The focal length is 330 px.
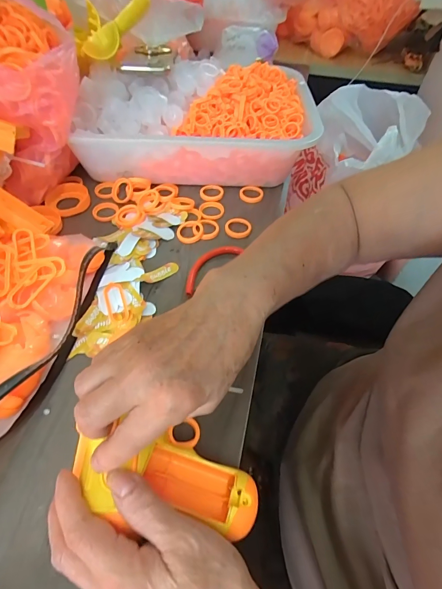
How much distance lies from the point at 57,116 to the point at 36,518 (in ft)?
1.34

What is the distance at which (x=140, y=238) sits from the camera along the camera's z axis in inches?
16.23

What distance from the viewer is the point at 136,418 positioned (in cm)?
18.2

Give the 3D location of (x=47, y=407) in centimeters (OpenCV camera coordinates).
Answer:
(-15.1, 9.8, 28.8)

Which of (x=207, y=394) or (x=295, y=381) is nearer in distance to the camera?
(x=207, y=394)

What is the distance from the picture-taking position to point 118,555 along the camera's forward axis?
17.4 centimetres

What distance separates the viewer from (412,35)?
847mm

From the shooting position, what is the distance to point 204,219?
44.8 centimetres

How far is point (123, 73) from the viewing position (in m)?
0.46

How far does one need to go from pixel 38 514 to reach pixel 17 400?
85 mm

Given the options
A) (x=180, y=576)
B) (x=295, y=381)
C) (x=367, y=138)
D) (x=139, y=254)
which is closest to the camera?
(x=180, y=576)

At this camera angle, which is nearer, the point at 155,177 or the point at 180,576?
the point at 180,576

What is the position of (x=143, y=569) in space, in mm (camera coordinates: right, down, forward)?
(-39, 140, 171)

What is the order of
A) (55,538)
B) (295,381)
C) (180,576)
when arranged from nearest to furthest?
(180,576)
(55,538)
(295,381)

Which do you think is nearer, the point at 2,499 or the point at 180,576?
the point at 180,576

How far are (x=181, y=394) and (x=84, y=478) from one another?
99mm

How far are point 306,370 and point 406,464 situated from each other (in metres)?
0.26

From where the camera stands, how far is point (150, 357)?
0.18m

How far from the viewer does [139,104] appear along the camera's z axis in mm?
461

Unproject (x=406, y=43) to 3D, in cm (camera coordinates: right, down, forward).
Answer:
(49.5, -66.8, 86.8)

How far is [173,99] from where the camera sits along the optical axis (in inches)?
18.79

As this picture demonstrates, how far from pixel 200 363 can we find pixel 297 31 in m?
1.03
